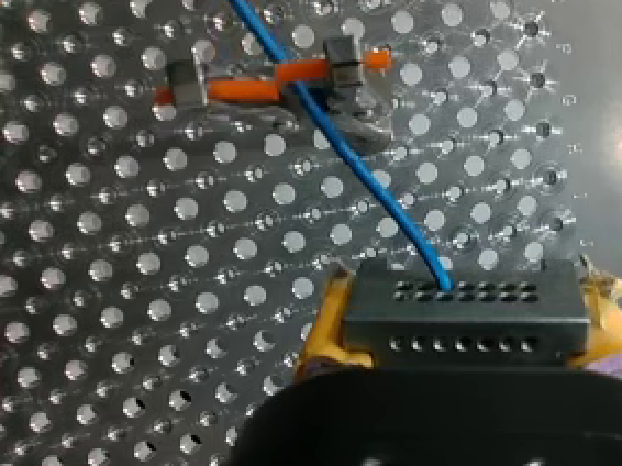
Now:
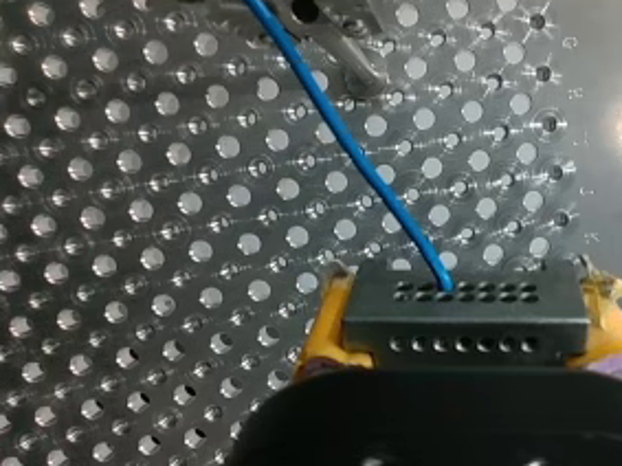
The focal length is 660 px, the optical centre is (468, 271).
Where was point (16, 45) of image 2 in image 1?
[28, 103]
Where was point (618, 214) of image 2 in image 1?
[618, 264]
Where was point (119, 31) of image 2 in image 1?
[129, 90]
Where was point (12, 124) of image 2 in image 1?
[23, 181]
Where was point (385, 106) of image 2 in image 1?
[390, 162]
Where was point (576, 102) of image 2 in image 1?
[576, 156]
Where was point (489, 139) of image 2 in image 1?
[491, 192]
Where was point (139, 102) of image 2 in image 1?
[148, 158]
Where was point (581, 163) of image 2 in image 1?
[580, 215]
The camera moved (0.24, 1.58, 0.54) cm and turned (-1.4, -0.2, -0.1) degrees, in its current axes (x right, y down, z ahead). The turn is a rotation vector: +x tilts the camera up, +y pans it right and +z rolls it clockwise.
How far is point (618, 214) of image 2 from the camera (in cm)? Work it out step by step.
Match in image 1: (618, 264)
Lens distortion: small
With the camera's turn undone = (618, 264) rotated by (1.4, 0.2, 0.1) degrees = (621, 248)
Shift in y = 248 − 214 = 34 px
Pixels from centre = 248 − 271 = -23 px
Depth = (focal length × move down − pixels from centre × move ahead) / shift = (660 × 1.58 − (-23) × 0.54) / 34 = (1042.8 − (-12.42)) / 34 = 1055.22 / 34 = 31.0 cm
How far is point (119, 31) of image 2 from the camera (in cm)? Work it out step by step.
Match in image 1: (129, 90)
Lens distortion: small
With the camera's turn undone = (129, 90) rotated by (1.4, 0.2, 0.1) degrees = (130, 72)
Shift in y = 72 − 31 = 41 px
Pixels from centre = 72 − 271 = -199 px
Depth = (focal length × move down − pixels from centre × move ahead) / shift = (660 × 1.58 − (-199) × 0.54) / 41 = (1042.8 − (-107.46)) / 41 = 1150.26 / 41 = 28.1 cm
